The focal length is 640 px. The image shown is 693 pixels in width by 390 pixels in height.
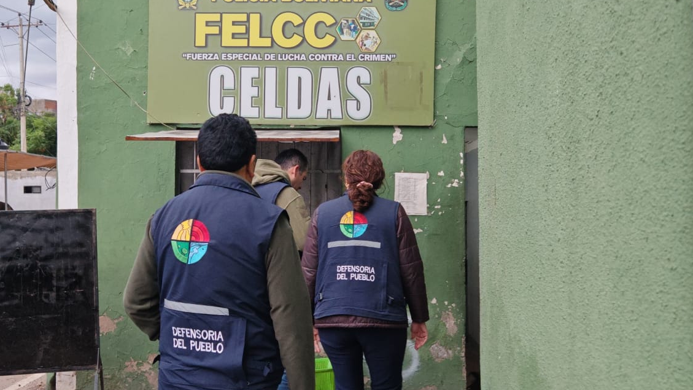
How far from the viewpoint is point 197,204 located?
228 centimetres

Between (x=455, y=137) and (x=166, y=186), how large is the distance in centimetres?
247

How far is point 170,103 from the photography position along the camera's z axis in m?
5.33

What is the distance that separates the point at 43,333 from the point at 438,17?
390cm

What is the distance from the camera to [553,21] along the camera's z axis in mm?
2217

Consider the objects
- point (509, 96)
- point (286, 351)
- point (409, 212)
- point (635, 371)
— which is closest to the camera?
point (635, 371)

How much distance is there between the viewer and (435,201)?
17.7ft

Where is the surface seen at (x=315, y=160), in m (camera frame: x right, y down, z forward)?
(-0.29, -0.32, 6.02)

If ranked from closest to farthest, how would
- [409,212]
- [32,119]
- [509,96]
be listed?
[509,96], [409,212], [32,119]

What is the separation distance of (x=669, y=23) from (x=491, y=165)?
67.2 inches

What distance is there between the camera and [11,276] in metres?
4.37

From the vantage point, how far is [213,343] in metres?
2.20

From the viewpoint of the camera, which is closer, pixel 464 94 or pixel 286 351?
pixel 286 351

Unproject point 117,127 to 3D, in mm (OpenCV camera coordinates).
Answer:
(-1936, -571, 5369)

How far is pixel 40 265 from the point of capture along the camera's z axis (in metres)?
4.40

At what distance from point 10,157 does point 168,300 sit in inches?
455

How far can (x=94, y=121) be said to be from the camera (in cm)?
536

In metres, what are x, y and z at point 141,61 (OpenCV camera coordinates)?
(-1.73, -1.13, 5.35)

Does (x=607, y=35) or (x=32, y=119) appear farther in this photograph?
(x=32, y=119)

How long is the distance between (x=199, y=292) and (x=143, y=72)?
363 centimetres

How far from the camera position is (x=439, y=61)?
17.6ft

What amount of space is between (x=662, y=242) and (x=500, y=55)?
1651 millimetres

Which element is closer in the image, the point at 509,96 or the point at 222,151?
the point at 222,151
